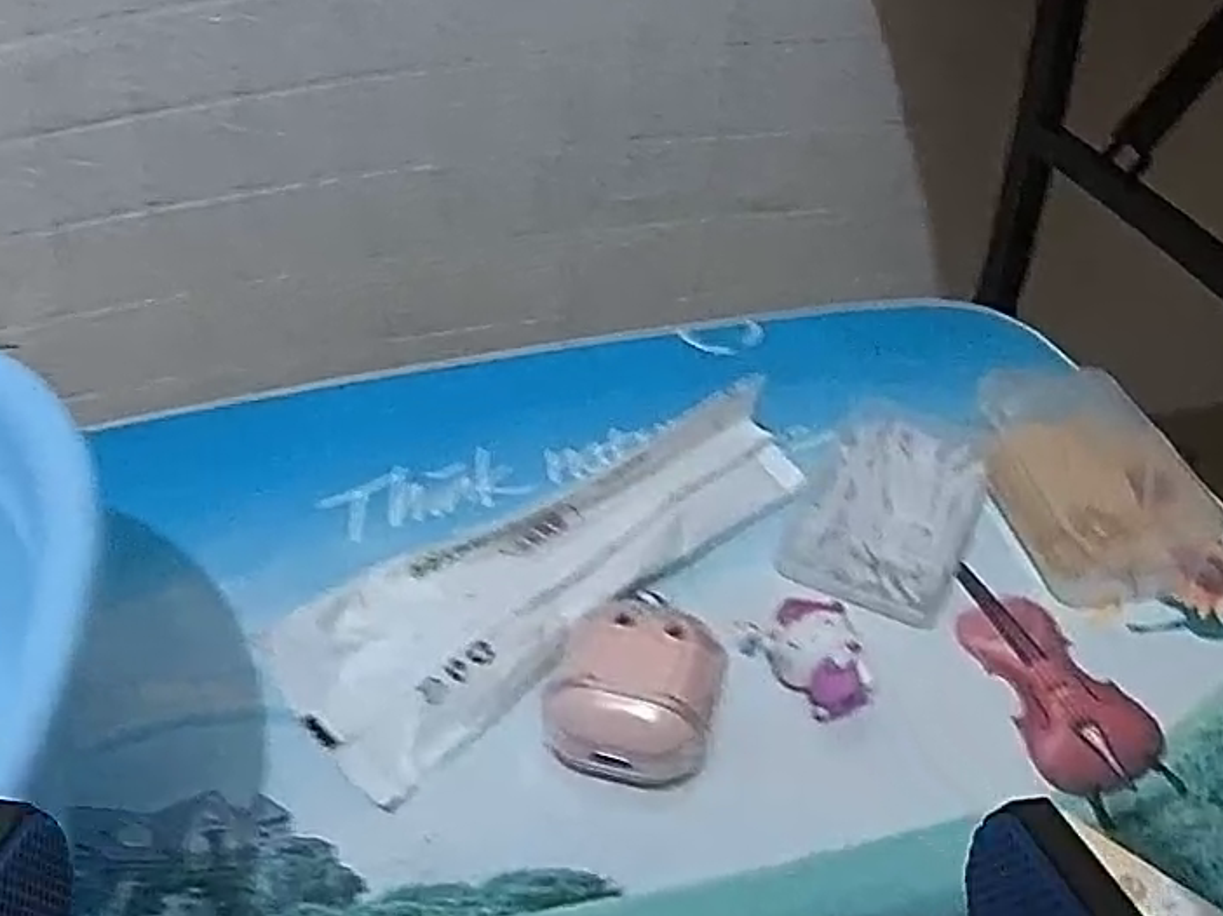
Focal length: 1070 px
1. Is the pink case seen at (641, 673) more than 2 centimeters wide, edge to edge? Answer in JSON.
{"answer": true}
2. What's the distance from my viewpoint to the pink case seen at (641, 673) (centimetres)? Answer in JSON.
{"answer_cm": 25.4}
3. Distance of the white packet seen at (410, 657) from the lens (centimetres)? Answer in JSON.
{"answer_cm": 27.0}
